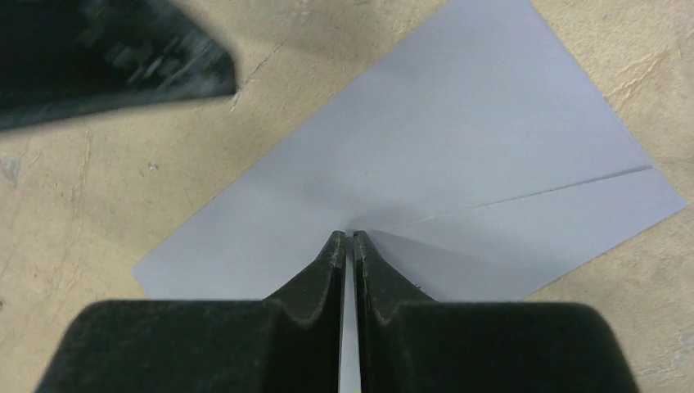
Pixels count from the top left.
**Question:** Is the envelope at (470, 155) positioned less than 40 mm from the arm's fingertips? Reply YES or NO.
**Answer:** NO

